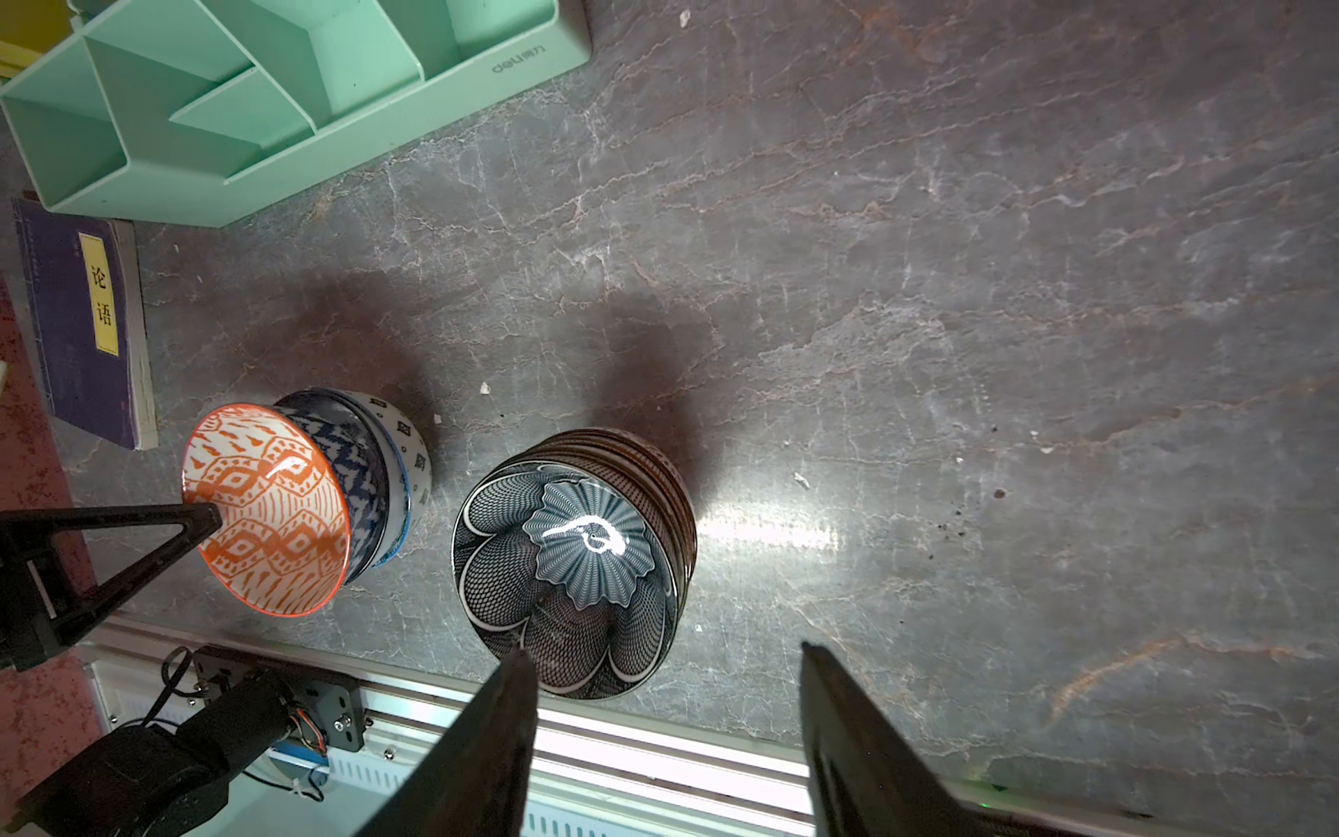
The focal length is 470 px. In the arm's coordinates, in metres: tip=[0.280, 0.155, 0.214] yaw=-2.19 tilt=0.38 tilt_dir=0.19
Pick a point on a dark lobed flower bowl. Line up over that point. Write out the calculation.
Dark lobed flower bowl: pixel (571, 572)
Going straight down, the gripper lands at: (756, 428)
Error right in the image ≈ -0.094 m
Error up in the image ≈ -0.070 m
Image right, in the arm's axes = (cos(yaw), sin(yaw)) = (cos(-2.19), sin(-2.19)) = (-0.580, -0.814)
Image up, in the arm's axes = (-sin(yaw), cos(yaw)) = (0.814, -0.580)
Move = error right × image right + error up × image up = -0.094 × (-0.580, -0.814) + (-0.070) × (0.814, -0.580) = (-0.002, 0.117) m
Target = tip + move = (0.280, 0.155) + (-0.002, 0.117) = (0.278, 0.272) m
Length of the move = √((-0.002)² + 0.117²) = 0.117 m
Lined up before the move (within 0.02 m)? 0.117 ≥ 0.02, so no
